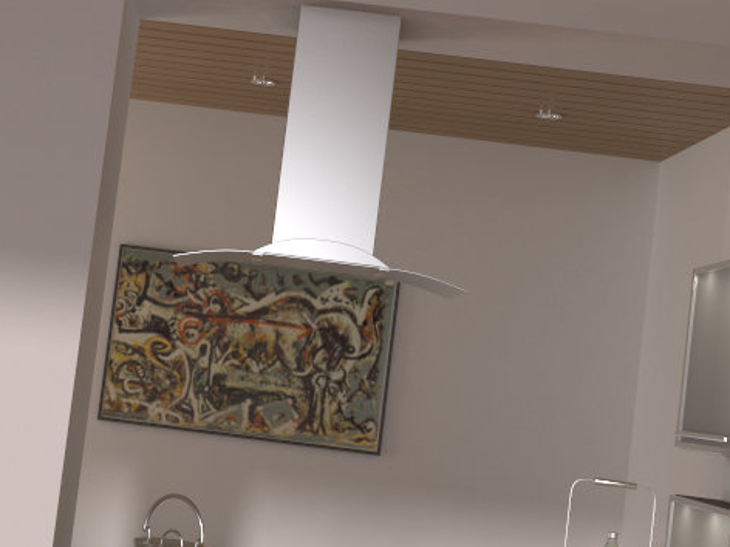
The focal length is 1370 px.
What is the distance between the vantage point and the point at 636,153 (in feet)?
20.6

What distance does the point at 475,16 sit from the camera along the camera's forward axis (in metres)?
3.35

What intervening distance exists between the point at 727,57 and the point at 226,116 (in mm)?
3130

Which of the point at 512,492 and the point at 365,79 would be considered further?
the point at 512,492

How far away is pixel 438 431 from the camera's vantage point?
6.22 m

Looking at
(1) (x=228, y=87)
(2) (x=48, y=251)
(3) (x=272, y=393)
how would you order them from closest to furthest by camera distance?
(2) (x=48, y=251)
(1) (x=228, y=87)
(3) (x=272, y=393)

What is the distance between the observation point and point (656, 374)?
6.05 m

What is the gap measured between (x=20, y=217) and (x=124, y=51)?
1.68ft

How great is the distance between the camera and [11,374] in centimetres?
319

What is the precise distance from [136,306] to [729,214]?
2.59 m

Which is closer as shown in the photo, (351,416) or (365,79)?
(365,79)

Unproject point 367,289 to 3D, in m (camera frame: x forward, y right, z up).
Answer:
(6.22, 0.01, -0.07)

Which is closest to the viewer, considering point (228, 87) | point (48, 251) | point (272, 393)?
point (48, 251)

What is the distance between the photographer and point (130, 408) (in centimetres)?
609

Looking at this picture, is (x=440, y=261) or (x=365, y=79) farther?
(x=440, y=261)

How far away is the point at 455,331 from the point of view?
20.5ft

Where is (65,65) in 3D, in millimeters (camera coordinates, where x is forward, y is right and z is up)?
(3255, -720, 503)

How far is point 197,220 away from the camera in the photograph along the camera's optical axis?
6191 millimetres

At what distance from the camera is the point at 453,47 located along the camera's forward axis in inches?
144

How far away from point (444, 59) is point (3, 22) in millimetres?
2021

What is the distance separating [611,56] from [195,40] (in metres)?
1.89

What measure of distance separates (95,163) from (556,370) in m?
3.46

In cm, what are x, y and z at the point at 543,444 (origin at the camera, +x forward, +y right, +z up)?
(626, 79, -76)
